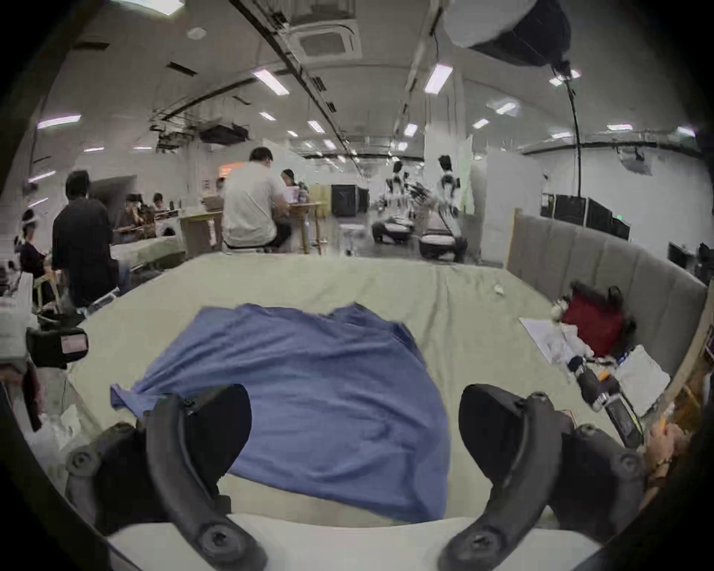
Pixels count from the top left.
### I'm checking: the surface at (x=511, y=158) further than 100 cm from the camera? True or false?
True.

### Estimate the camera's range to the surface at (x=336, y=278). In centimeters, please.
85.6 cm.

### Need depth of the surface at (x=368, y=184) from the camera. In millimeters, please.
7328 mm.

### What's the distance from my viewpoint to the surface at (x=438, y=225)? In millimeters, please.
3580 mm.

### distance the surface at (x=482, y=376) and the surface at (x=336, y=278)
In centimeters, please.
63.5 cm.

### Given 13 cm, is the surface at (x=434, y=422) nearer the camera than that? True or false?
False.

